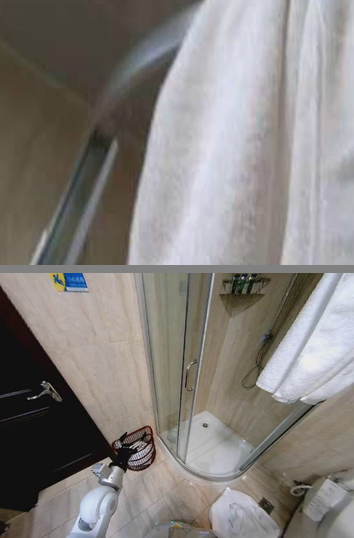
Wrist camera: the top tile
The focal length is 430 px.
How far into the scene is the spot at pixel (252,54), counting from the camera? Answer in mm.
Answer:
roughly 428 mm
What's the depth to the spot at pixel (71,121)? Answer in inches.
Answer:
roughly 47.6 in
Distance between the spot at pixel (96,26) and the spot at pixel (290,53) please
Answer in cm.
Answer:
roughly 74.8 cm
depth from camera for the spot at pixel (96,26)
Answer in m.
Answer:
roughly 1.094 m
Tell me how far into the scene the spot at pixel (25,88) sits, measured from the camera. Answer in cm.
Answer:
roughly 119.5 cm
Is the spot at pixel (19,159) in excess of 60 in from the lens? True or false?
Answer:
false
